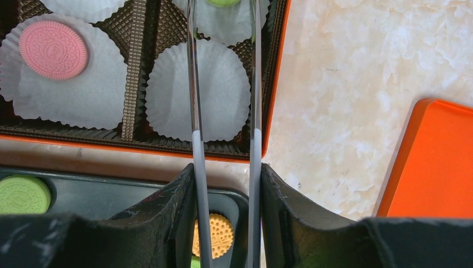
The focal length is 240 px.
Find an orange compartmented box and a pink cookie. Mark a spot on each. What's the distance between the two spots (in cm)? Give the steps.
Orange compartmented box: pixel (429, 188), depth ~ 29.8 cm
Pink cookie: pixel (53, 50), depth ~ 18.8 cm
Difference across the image ~ 40.8 cm
Depth difference = 29.8 - 18.8 = 11.0 cm
Distance = sqrt(difference across the image**2 + depth difference**2) = sqrt(40.8**2 + 11.0**2) = 42.3 cm
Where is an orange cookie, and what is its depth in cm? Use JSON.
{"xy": [221, 225], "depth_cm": 24.5}
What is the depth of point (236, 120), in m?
0.229
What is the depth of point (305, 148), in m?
0.261
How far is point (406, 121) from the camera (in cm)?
27.8
